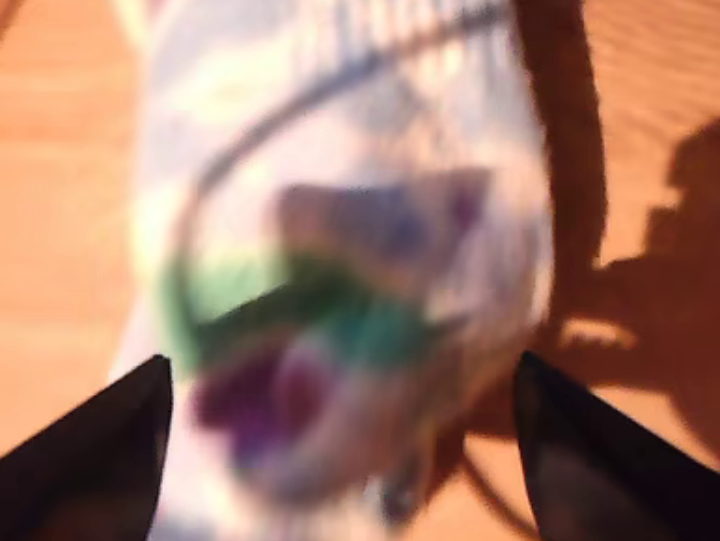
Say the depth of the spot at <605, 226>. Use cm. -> Looks like 16.7 cm.
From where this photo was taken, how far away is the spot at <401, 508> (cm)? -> The depth is 16.1 cm.
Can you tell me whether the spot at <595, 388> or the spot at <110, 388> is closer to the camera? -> That's the spot at <110, 388>.
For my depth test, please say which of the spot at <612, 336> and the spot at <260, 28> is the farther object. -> Probably the spot at <612, 336>.
